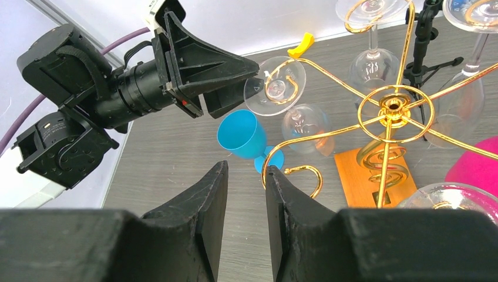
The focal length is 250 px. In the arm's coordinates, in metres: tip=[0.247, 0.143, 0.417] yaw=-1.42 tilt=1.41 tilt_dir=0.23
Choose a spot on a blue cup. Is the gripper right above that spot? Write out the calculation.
Blue cup: at (241, 134)
Where the gripper would land: (343, 247)
Error right in the picture ≈ -0.152 m
Error up in the picture ≈ 0.211 m
Picture right, in the arm's axes = (cos(yaw), sin(yaw)) = (cos(-1.42), sin(-1.42)) = (0.150, -0.989)
Picture up, in the arm's axes = (-sin(yaw), cos(yaw)) = (0.989, 0.150)
Move = error right × picture right + error up × picture up = -0.152 × (0.150, -0.989) + 0.211 × (0.989, 0.150) = (0.186, 0.182) m
New position = tip + move = (0.247, 0.143) + (0.186, 0.182) = (0.433, 0.325) m
Length of the move = √(0.186² + 0.182²) = 0.260 m
Lined up (within 0.02 m)? 0.260 ≥ 0.02, so no
